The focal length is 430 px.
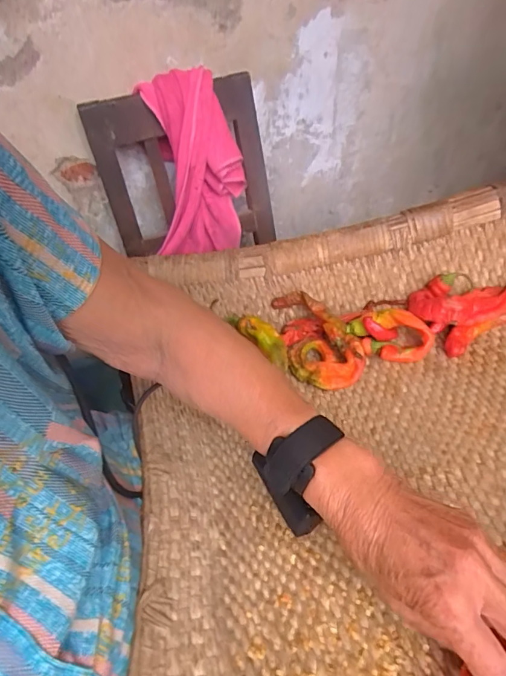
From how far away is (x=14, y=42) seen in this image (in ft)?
1.720

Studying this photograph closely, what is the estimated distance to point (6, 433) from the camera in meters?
0.221

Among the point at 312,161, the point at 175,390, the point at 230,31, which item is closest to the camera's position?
the point at 175,390

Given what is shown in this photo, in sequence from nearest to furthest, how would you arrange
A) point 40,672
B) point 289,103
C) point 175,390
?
point 40,672 < point 175,390 < point 289,103

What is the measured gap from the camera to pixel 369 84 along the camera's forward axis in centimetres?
85.2

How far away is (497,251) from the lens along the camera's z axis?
522mm

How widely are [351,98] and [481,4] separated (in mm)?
343

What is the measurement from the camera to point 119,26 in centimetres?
60.6

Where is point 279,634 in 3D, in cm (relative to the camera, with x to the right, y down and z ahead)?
(1.8, 20.3, 29.3)

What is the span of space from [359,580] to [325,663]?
0.058 m

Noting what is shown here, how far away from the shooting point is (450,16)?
2.822 feet

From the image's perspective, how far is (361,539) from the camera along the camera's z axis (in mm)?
261

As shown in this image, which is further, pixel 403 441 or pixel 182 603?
pixel 403 441

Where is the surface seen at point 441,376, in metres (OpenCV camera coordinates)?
(0.200, 0.041, 0.454)

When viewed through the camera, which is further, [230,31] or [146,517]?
[230,31]

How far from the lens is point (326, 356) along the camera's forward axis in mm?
468

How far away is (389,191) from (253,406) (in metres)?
0.866

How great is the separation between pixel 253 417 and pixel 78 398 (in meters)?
0.124

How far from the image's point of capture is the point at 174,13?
0.612 meters

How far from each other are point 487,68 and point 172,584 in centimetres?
123.0

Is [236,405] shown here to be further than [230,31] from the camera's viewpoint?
No

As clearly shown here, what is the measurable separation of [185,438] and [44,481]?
174mm

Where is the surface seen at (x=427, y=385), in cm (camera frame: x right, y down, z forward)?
(18.1, 4.9, 44.6)
